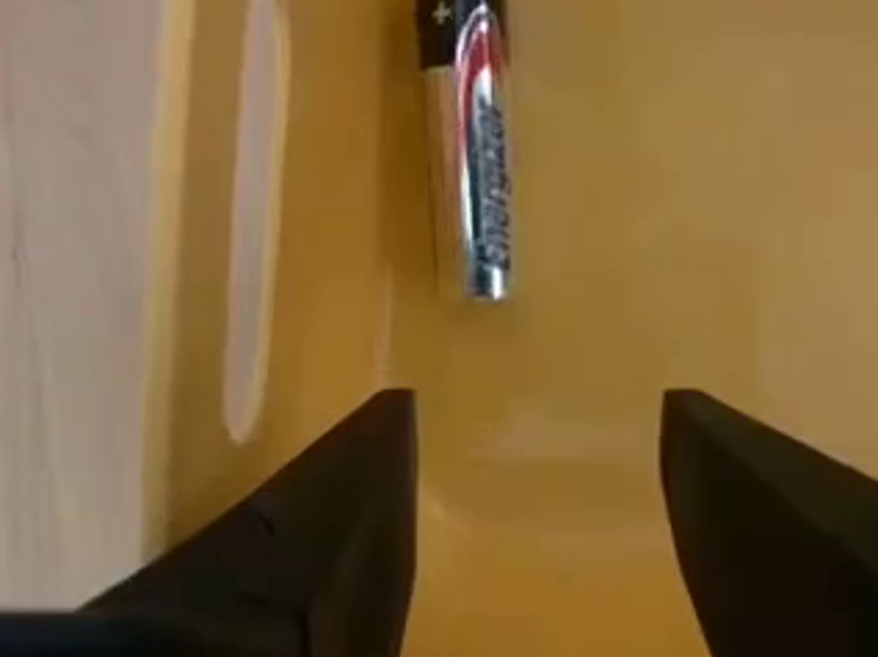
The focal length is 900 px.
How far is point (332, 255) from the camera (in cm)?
15.0
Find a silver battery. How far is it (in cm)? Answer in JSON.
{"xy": [459, 6], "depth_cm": 14.1}
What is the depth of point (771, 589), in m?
0.078
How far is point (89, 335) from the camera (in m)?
0.152
